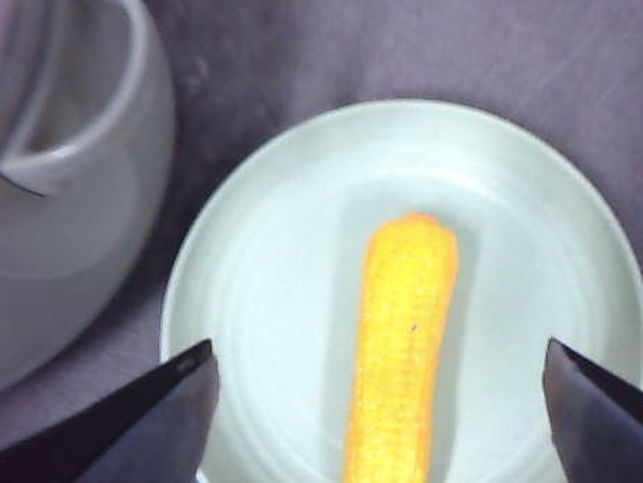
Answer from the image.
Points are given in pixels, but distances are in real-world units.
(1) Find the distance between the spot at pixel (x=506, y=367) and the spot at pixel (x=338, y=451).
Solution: 8.1 centimetres.
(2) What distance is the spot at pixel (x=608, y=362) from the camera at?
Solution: 25.7 centimetres.
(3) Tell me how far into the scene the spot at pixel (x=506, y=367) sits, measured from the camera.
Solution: 27.3 centimetres.
